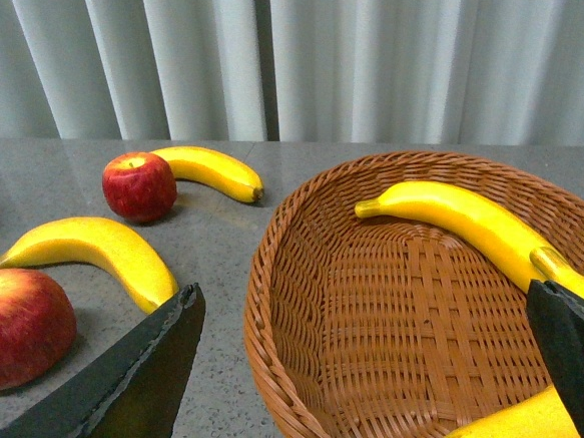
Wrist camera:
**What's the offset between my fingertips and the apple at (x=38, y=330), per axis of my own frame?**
The apple at (x=38, y=330) is 7.1 inches to the left, 4.7 inches down and 3.7 inches forward.

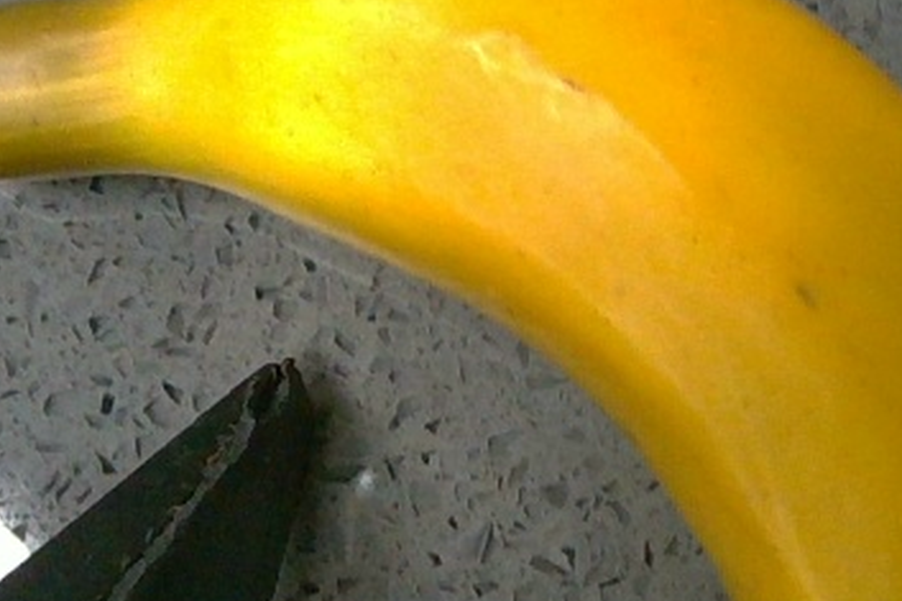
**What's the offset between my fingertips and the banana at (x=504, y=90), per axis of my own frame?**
The banana at (x=504, y=90) is 0.6 inches to the left, 1.3 inches up and 0.1 inches back.

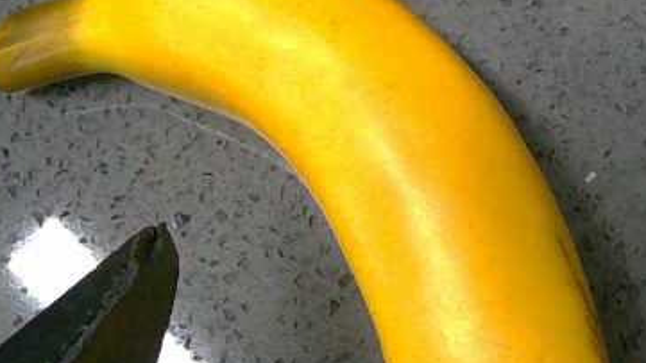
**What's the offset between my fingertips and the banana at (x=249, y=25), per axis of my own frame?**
The banana at (x=249, y=25) is 1.2 inches to the left, 0.6 inches up and 1.5 inches forward.

